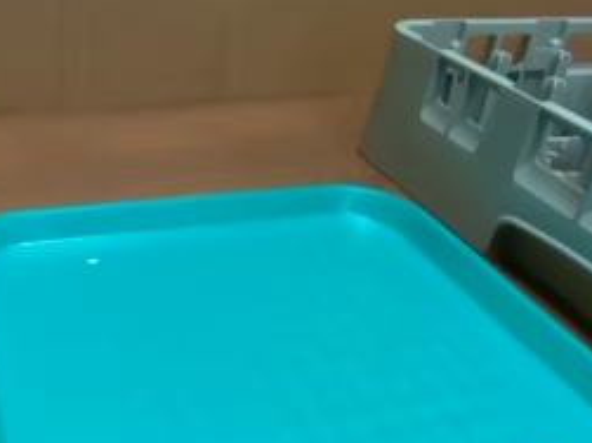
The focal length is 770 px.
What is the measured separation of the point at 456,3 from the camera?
0.748 meters

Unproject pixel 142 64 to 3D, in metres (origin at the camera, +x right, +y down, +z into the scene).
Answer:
(-0.127, -0.130, 0.621)

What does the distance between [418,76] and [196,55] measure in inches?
7.31

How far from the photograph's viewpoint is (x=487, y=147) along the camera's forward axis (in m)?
0.515

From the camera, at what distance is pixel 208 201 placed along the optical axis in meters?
0.483

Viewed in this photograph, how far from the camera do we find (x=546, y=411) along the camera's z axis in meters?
0.391

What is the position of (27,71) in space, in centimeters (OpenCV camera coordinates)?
(-21.0, -11.8, 57.4)

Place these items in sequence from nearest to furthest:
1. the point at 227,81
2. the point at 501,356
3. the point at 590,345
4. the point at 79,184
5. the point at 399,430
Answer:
the point at 399,430, the point at 501,356, the point at 590,345, the point at 79,184, the point at 227,81

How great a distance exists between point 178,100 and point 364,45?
0.182m

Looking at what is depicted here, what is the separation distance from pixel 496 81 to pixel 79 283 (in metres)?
0.282

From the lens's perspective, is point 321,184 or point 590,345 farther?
point 321,184

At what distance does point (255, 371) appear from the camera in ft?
1.225

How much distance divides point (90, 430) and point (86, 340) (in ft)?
0.194

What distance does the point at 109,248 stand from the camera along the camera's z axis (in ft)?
1.435

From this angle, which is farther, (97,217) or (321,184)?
(321,184)

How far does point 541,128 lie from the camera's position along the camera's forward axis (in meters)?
0.483

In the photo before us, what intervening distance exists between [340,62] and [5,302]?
432 mm

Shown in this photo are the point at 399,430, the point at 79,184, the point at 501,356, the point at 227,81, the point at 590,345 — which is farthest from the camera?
the point at 227,81

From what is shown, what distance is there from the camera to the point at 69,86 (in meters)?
0.597

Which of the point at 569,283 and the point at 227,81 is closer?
the point at 569,283

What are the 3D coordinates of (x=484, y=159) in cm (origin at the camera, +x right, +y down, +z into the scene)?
(11.4, -3.9, 51.7)

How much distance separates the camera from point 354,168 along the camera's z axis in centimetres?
60.1

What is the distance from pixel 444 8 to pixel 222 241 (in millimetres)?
386
